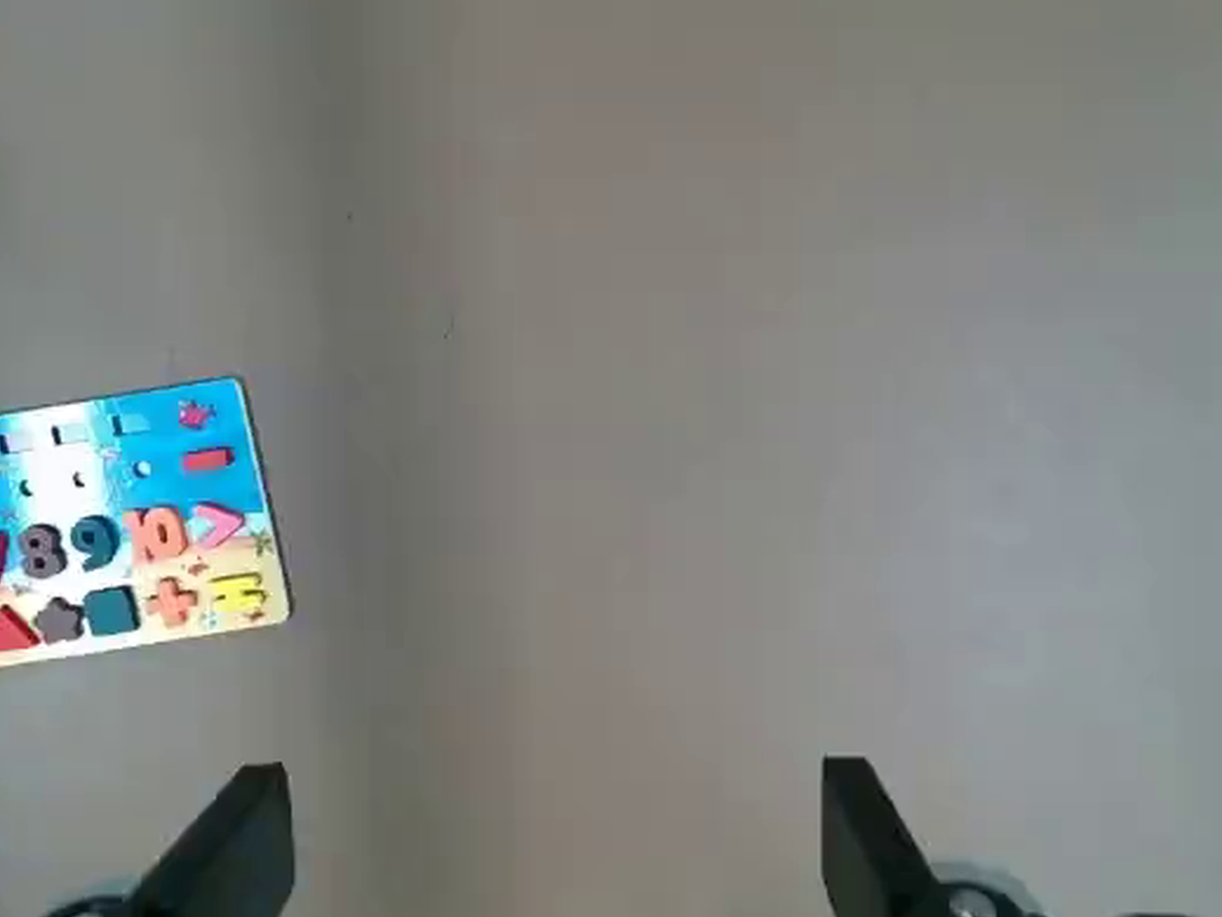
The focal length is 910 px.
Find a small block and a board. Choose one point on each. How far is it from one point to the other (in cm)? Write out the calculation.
Small block: at (106, 607), depth ≈ 64.6 cm
Board: at (97, 525), depth ≈ 63.8 cm
Difference across the image ≈ 6.0 cm
Depth difference = 64.6 - 63.8 = 0.8 cm
Distance = sqrt(difference across the image^2 + depth difference^2) = sqrt(6.0^2 + 0.8^2) = 6.1 cm
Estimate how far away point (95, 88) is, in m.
0.604
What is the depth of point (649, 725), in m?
0.666
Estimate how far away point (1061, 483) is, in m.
0.643
